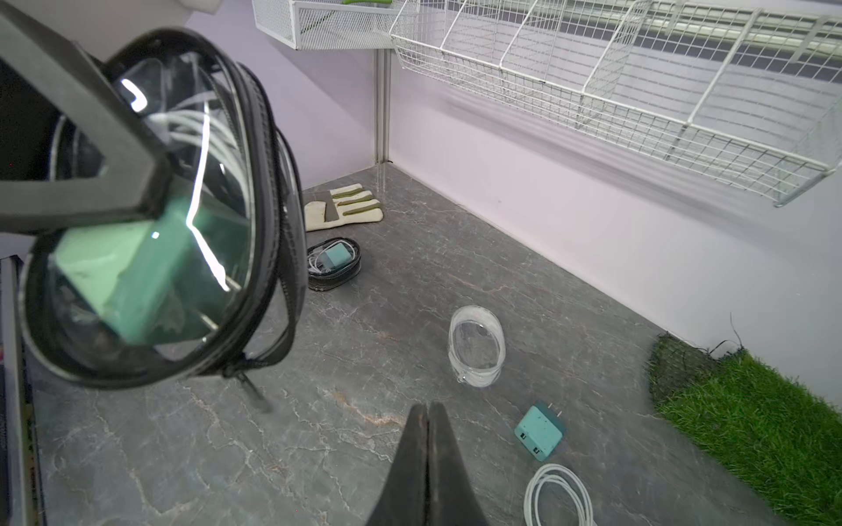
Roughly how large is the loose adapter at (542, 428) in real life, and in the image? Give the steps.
Real size ≈ 5.2 cm
Edges: (524, 447), (556, 415)
Size in the image = sqrt((556 - 524)^2 + (447 - 415)^2) = 45 px
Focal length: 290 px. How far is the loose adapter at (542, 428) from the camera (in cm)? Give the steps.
Distance = focal length * real size / size in the image = 290 * 5.2 / 45 = 33.5 cm
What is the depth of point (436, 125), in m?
0.723
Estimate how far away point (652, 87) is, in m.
0.419
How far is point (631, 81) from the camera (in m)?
0.433
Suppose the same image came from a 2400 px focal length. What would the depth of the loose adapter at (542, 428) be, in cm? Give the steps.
Distance = focal length * real size / size in the image = 2400 * 5.2 / 45 = 277.3 cm
